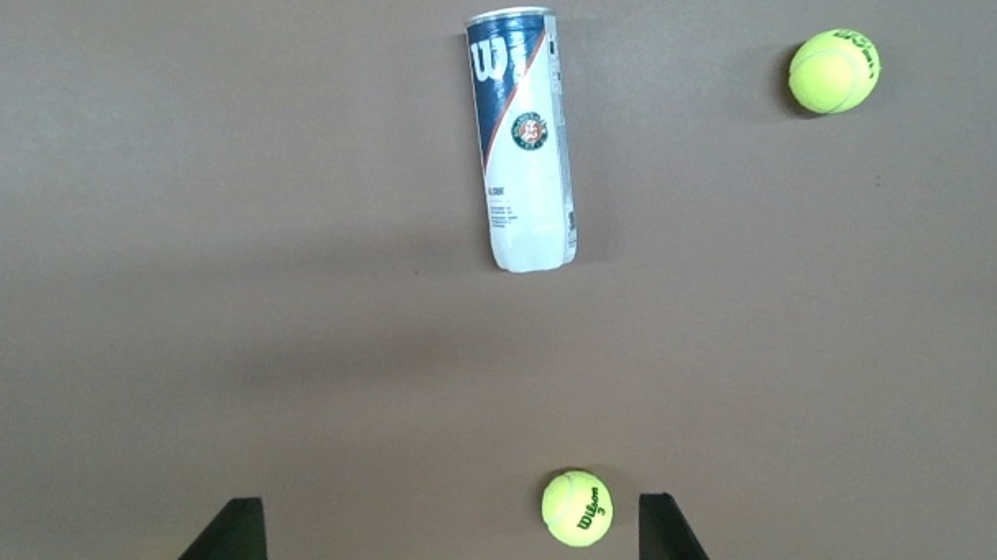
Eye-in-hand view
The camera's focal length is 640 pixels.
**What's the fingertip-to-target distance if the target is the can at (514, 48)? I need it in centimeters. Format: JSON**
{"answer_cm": 40.4}

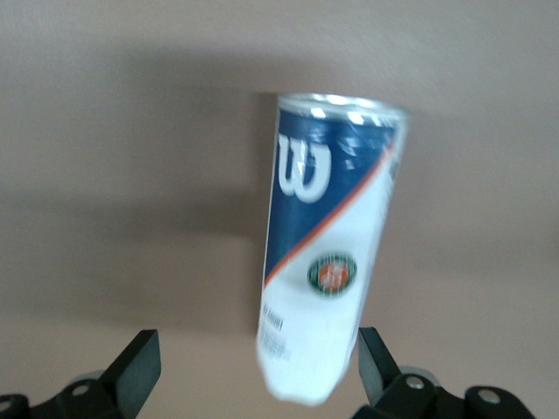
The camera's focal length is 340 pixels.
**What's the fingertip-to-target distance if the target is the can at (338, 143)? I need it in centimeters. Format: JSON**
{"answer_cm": 10.0}

